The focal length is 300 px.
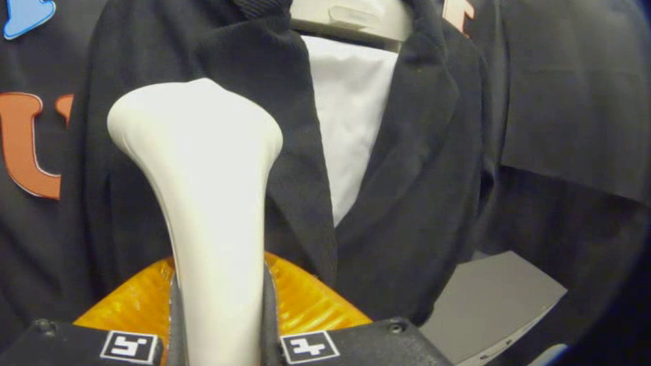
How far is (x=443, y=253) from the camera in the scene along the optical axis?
11.81 inches

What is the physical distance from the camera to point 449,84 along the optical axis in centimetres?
24.2

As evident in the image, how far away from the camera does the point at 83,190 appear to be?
168 millimetres

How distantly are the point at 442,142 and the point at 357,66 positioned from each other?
115 millimetres

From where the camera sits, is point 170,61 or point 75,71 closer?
point 170,61

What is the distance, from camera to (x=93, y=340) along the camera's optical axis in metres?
0.054

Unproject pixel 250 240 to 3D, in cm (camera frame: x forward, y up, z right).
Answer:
(11.9, -2.7, -2.9)

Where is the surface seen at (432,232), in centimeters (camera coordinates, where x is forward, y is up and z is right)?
(28.2, -5.8, 10.9)

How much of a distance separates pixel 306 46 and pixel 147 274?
0.194 m

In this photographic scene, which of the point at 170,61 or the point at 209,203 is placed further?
the point at 170,61

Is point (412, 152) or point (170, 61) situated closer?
point (170, 61)

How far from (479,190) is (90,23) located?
2.771 feet

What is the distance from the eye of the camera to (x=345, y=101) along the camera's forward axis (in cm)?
22.3

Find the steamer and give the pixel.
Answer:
(204, 169)

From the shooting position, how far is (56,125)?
19.08 inches

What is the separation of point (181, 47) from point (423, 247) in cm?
28.5

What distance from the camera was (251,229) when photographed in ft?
0.397

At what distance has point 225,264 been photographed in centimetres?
10.9

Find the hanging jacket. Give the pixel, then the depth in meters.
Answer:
(219, 66), 0.171 meters
